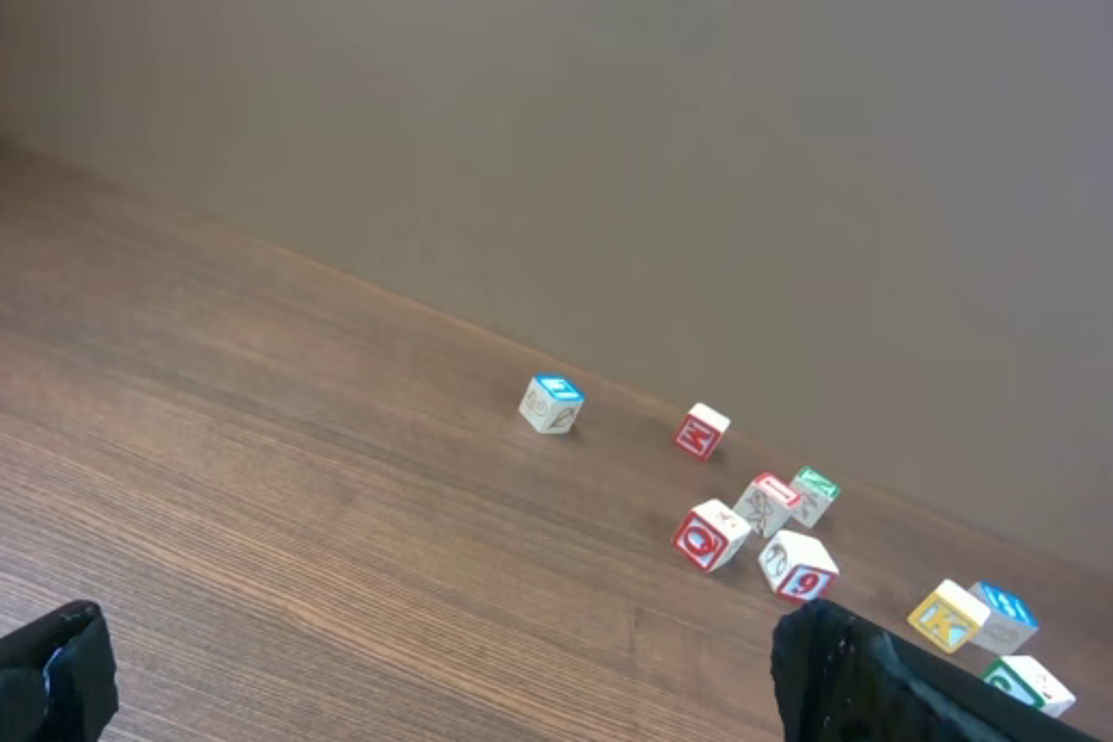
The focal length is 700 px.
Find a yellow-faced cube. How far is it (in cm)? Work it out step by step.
Location: (952, 613)
Endpoints: (930, 637), (971, 595)
Apparent span = sqrt((971 - 930)**2 + (637 - 595)**2) = 59 px
Actual span ~ 3.7 cm
Distance = focal length * actual span / apparent span = 700 * 3.7 / 59 = 43.9 cm
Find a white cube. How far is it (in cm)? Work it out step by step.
Location: (553, 400)
Endpoints: (538, 430), (564, 378)
Apparent span = sqrt((564 - 538)**2 + (430 - 378)**2) = 58 px
Actual span ~ 4.2 cm
Distance = focal length * actual span / apparent span = 700 * 4.2 / 58 = 50.7 cm
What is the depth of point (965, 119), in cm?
50.1
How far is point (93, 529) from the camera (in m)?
0.30
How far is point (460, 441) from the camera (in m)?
0.46
